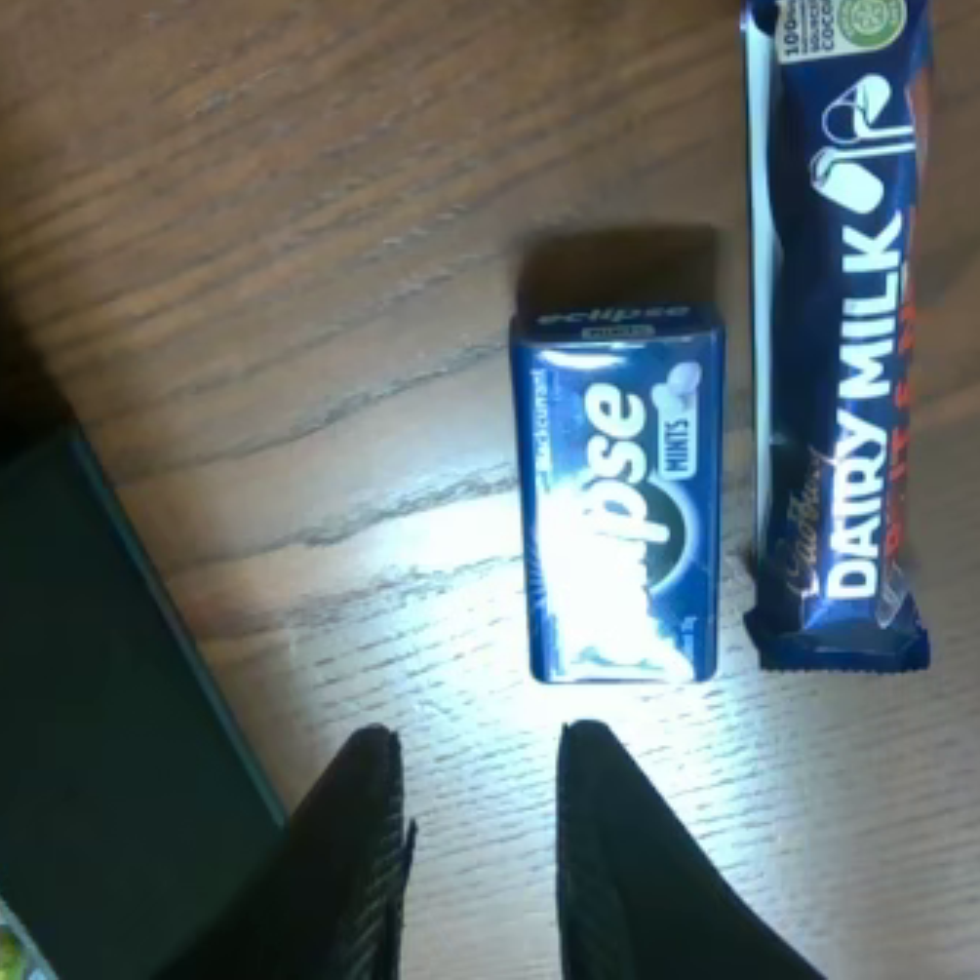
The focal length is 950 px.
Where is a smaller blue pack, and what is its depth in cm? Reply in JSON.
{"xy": [615, 367], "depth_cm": 17.1}
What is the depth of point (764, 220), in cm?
17.2
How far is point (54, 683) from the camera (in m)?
0.183
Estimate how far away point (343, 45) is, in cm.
17.5
